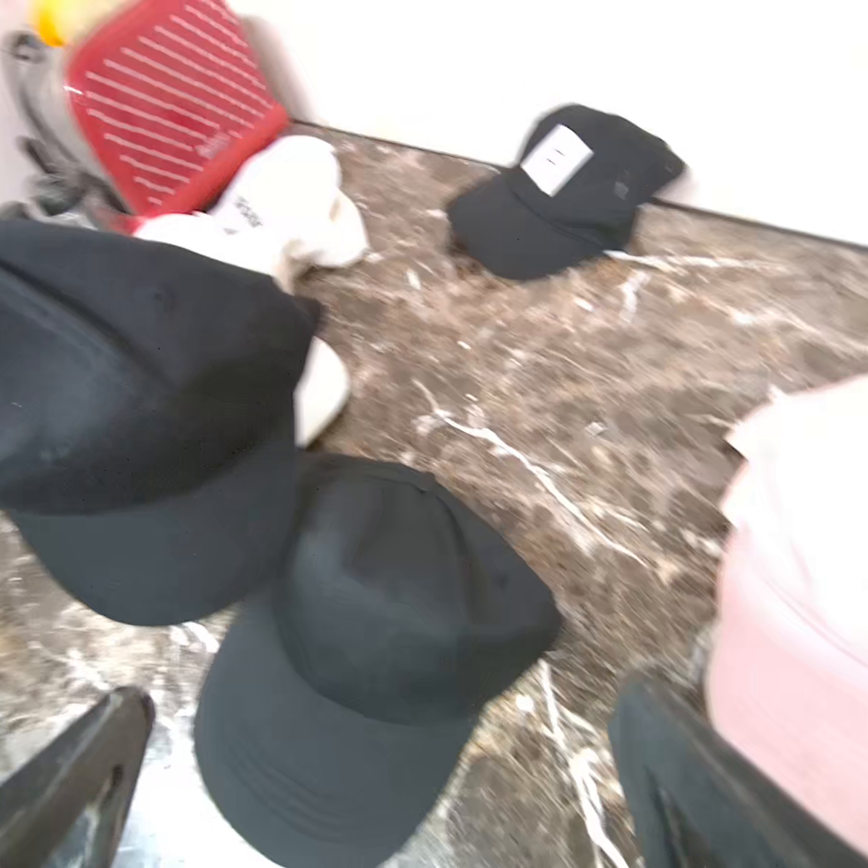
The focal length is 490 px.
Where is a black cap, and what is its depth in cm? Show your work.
Position in the image: (553, 212)
Edges: (524, 150), (613, 249)
Size in pixels = sqrt((613 - 524)^2 + (249 - 150)^2) = 133 px
Physical size ≈ 13.4 cm
Distance = focal length * physical size / size in pixels = 490 * 13.4 / 133 = 49.4 cm
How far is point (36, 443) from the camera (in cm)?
15.6
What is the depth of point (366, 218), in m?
0.581
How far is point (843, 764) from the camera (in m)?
0.219
